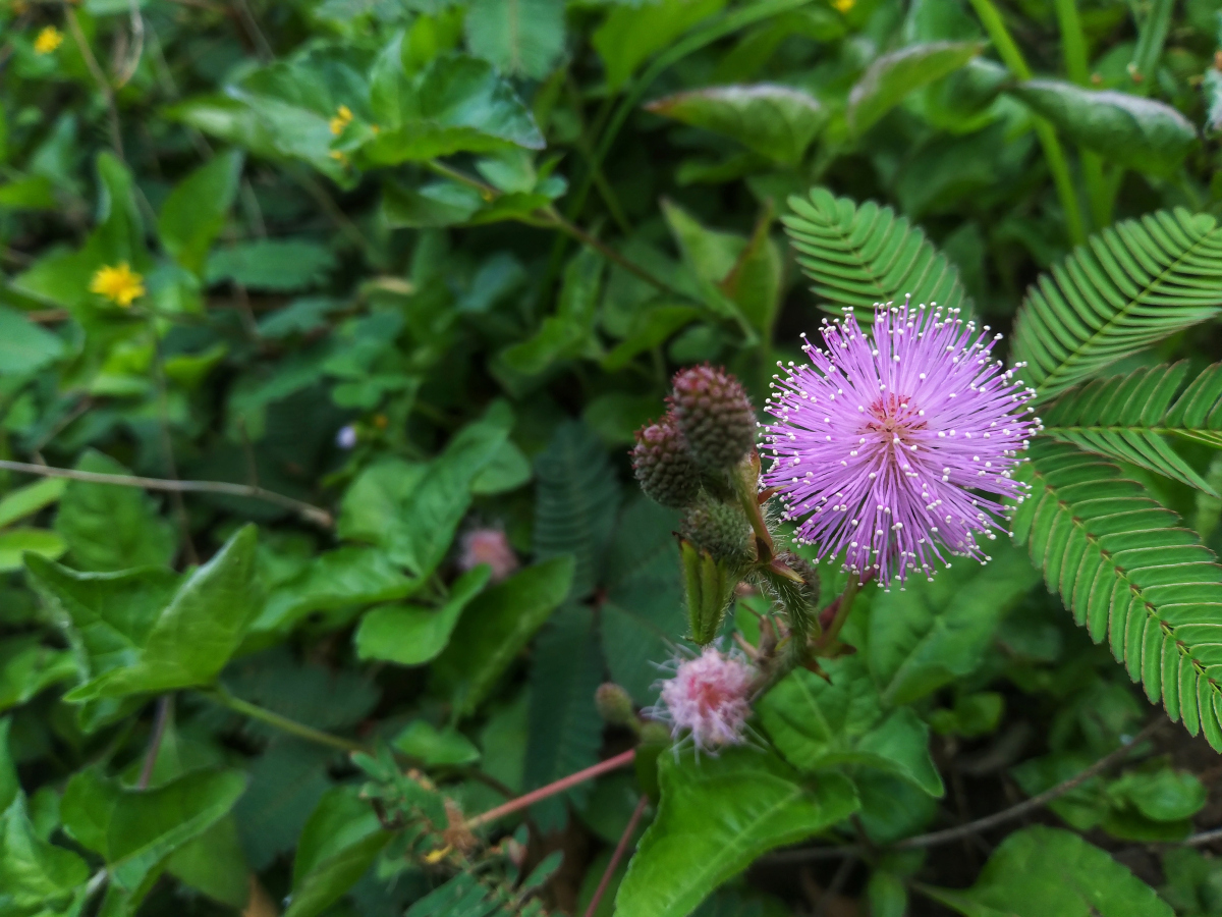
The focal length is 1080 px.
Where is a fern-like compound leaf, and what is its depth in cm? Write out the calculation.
Location: (869, 255)
Opposite edges: (783, 218), (969, 301)
Apparent span = √((969 − 783)² + (301 − 218)²) = 204 px
Physical span ≈ 1.6 cm
Distance from the camera = focal length × physical span ÷ apparent span = 1080 × 1.6 ÷ 204 = 8.5 cm
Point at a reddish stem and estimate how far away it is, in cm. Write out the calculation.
Location: (551, 789)
Opposite edges: (463, 826), (635, 752)
Apparent span = √((635 − 463)² + (826 − 752)²) = 187 px
Physical span ≈ 1.6 cm
Distance from the camera = focal length × physical span ÷ apparent span = 1080 × 1.6 ÷ 187 = 9.2 cm
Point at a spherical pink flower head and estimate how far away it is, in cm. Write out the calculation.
Location: (898, 441)
Opposite edges: (844, 563), (957, 310)
Apparent span = √((957 − 844)² + (563 − 310)²) = 277 px
Physical span ≈ 1.9 cm
Distance from the camera = focal length × physical span ÷ apparent span = 1080 × 1.9 ÷ 277 = 7.4 cm
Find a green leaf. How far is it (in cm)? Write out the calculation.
Location: (562, 708)
Opposite edges: (552, 827), (572, 605)
Apparent span = √((572 − 552)² + (827 − 605)²) = 223 px
Physical span ≈ 2.1 cm
Distance from the camera = focal length × physical span ÷ apparent span = 1080 × 2.1 ÷ 223 = 10.2 cm
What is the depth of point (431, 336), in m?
0.119
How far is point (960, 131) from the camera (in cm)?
11.1
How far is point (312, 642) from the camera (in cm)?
11.7
